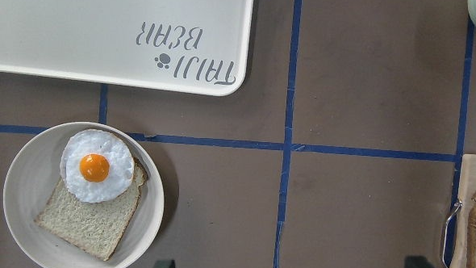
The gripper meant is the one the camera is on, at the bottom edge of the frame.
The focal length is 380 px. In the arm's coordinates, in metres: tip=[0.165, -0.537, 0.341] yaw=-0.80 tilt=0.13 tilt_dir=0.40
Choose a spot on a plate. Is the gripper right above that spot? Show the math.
Plate: at (24, 187)
Spot straight below the gripper: (258, 177)
Offset right in the picture ≈ -0.297 m
Offset up in the picture ≈ -0.004 m
Picture right, in the arm's axes = (cos(yaw), sin(yaw)) = (cos(-0.80), sin(-0.80)) = (0.697, -0.717)
Picture up, in the arm's axes = (-sin(yaw), cos(yaw)) = (0.717, 0.697)
Move = offset right * picture right + offset up * picture up = -0.297 * (0.697, -0.717) + (-0.004) * (0.717, 0.697) = (-0.210, 0.210) m
Goal = tip + move = (0.165, -0.537) + (-0.210, 0.210) = (-0.045, -0.327) m
Distance to move = sqrt((-0.210)^2 + 0.210^2) = 0.297 m
Lined up (within 0.02 m)? 0.297 >= 0.02, so no
